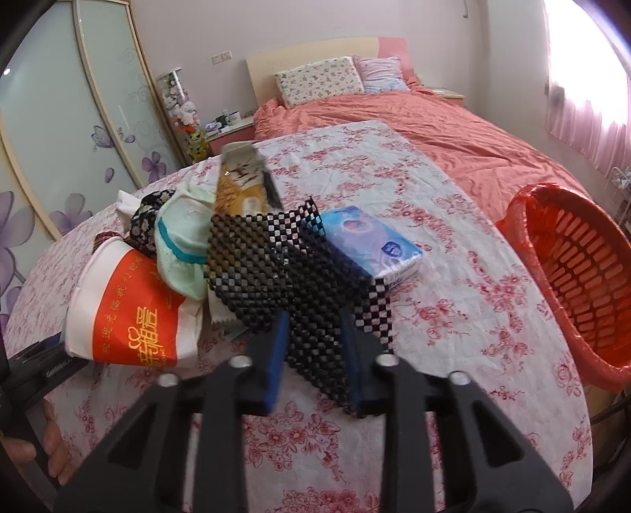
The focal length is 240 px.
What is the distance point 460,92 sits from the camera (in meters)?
1.91

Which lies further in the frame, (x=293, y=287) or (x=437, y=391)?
(x=293, y=287)

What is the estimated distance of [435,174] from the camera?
0.23 m

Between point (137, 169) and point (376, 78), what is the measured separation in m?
2.00

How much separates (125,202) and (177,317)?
0.602 ft

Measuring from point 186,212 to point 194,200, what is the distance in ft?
0.05

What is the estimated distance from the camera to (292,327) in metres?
0.12

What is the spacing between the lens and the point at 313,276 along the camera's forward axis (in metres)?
0.13

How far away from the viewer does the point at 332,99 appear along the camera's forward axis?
1.56 m

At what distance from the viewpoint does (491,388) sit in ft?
0.31

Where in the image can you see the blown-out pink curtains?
(584, 79)

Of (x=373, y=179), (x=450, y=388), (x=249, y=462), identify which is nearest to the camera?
(x=450, y=388)

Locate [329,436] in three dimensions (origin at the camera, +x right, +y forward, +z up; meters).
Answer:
(0.008, 0.098, -0.090)

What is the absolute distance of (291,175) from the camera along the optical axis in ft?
0.93

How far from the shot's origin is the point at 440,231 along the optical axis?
0.584 feet

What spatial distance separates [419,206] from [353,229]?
0.09 m

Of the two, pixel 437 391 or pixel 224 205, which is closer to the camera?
pixel 437 391

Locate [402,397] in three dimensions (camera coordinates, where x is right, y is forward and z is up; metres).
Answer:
(0.025, 0.059, -0.040)
